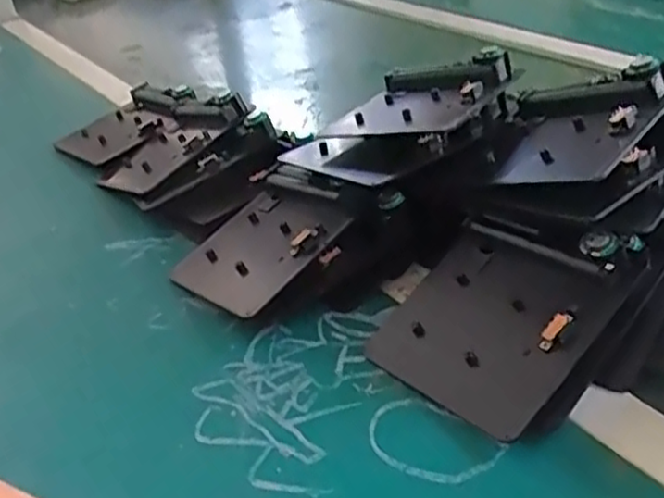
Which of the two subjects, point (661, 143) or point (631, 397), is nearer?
point (631, 397)

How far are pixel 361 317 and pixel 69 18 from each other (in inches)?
44.95

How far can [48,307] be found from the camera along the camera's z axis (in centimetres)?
50.6

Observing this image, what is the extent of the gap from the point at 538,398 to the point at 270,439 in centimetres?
14.2

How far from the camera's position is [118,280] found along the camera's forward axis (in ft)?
1.764

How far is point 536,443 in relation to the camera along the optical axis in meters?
0.357

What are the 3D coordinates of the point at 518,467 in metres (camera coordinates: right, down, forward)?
(0.091, 0.108, 0.350)

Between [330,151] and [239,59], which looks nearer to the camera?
[330,151]

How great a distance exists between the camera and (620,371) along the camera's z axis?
388 mm

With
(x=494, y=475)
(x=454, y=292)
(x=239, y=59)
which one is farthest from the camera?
(x=239, y=59)

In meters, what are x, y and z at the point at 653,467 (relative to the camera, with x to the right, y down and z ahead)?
(0.155, 0.106, 0.346)

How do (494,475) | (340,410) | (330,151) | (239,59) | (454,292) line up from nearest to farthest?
(494,475), (340,410), (454,292), (330,151), (239,59)

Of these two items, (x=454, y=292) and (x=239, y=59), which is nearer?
(x=454, y=292)

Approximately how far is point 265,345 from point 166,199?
7.85 inches

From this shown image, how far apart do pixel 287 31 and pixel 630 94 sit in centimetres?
80.3

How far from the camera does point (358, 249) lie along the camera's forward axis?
47.7 centimetres

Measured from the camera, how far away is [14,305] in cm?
50.0

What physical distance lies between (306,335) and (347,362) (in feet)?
0.128

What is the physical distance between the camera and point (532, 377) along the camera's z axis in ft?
1.228

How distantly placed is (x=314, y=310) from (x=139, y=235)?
201mm

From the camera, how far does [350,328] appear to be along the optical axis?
0.451 m

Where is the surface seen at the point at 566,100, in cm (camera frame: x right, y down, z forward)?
(16.0, -10.1, 48.6)

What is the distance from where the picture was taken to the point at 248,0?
1254mm
